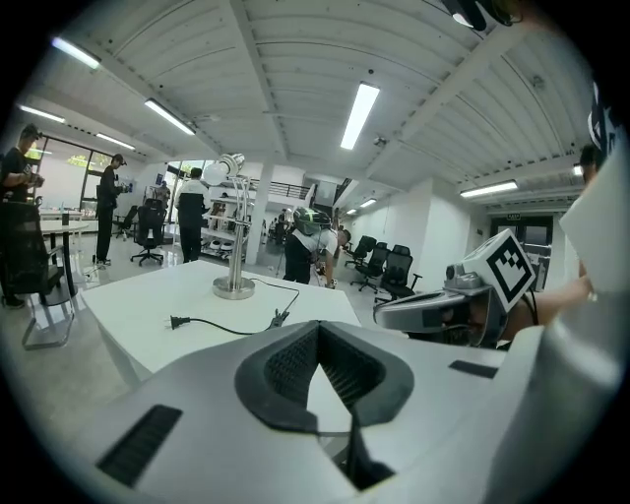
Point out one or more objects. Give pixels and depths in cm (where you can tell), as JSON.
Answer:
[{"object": "silver desk lamp", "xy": [236, 261], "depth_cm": 46.0}, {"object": "white table", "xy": [149, 306]}]

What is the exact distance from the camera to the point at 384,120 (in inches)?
62.53

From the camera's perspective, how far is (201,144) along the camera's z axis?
100.33 inches

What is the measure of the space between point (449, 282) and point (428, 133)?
2599mm

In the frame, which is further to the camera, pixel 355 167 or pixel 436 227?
pixel 355 167

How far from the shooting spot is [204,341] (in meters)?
0.229

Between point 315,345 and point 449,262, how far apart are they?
3.824 metres

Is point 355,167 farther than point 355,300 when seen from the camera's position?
Yes

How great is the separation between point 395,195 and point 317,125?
2.917m

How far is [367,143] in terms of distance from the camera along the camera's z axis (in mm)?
2224

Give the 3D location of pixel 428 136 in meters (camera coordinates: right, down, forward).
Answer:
(1.652, -1.671, 1.541)

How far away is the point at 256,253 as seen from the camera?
10.954 ft

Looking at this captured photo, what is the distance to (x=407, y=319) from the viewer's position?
5.45 inches

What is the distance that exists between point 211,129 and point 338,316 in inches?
153.83

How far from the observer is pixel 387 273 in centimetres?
244.3

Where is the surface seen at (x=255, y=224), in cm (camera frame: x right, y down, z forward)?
(-139.6, -58.2, 326.8)

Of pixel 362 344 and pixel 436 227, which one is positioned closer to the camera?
pixel 362 344

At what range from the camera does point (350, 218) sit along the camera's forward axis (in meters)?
4.801
